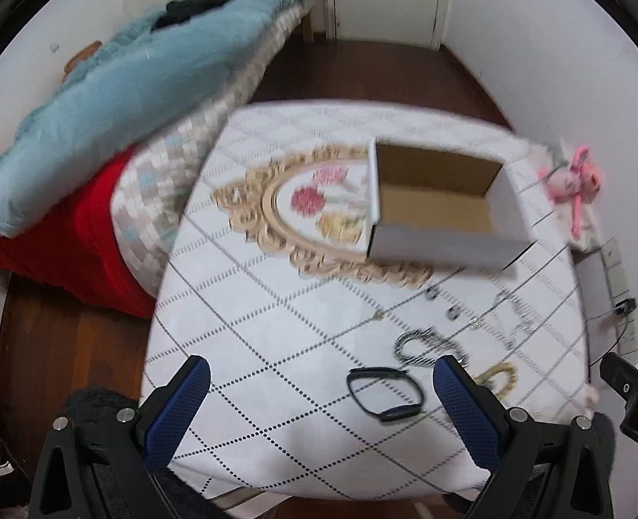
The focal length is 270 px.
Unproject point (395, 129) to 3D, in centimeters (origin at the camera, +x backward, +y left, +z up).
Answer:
(-39.0, -12.2, 21.2)

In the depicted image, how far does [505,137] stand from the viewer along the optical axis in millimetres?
391

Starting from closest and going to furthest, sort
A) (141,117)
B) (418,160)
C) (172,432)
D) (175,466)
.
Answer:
(172,432), (175,466), (418,160), (141,117)

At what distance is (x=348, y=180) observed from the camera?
1.118 ft

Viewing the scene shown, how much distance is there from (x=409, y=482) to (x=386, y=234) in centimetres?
24.4

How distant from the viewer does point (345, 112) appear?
0.414 meters

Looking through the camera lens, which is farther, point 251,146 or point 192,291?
point 251,146

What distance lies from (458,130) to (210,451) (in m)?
0.578

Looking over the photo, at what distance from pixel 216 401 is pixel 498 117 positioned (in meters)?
1.611

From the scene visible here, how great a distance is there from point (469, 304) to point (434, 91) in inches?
57.70

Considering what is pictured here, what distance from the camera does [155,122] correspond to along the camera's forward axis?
0.359m

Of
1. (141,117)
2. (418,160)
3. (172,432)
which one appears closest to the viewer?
(172,432)

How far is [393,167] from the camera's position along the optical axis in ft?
1.020

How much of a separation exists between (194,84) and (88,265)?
392 mm

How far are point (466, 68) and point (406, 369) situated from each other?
1.971 meters

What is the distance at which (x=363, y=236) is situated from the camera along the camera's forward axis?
0.303 metres

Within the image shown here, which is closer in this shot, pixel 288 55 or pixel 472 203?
pixel 472 203

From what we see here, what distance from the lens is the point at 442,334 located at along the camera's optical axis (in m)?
0.248

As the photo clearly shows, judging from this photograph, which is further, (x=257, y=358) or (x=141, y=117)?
(x=141, y=117)

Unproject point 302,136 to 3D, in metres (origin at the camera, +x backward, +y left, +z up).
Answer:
(-0.387, 0.025, 0.189)

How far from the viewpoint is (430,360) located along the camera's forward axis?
0.773 feet

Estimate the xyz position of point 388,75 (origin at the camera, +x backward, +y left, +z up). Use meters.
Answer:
(-1.290, -0.402, 1.085)

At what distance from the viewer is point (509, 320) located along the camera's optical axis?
0.247 m
